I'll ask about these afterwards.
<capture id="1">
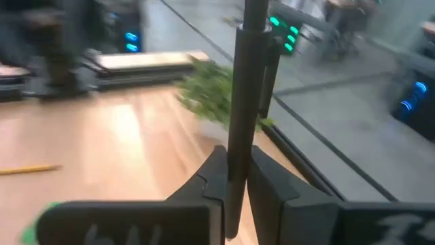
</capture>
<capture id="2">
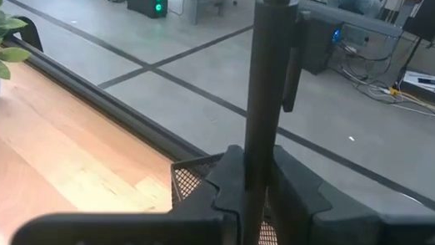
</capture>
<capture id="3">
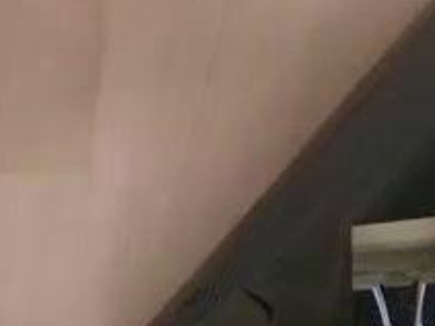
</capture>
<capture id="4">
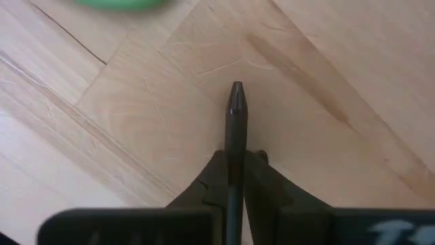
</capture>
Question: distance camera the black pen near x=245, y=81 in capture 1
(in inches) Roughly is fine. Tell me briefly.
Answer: The distance from the camera to the black pen near x=245, y=81 in capture 1 is 3 inches.

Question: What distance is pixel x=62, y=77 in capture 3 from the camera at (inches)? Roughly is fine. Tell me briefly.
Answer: Measured from the camera, pixel x=62, y=77 in capture 3 is 6 inches away.

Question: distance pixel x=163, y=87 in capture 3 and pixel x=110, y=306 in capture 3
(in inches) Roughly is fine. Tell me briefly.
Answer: Taking depth into account, pixel x=163, y=87 in capture 3 and pixel x=110, y=306 in capture 3 are 2 inches apart.

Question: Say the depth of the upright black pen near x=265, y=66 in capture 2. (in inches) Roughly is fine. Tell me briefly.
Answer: The upright black pen near x=265, y=66 in capture 2 is at a depth of 3 inches.

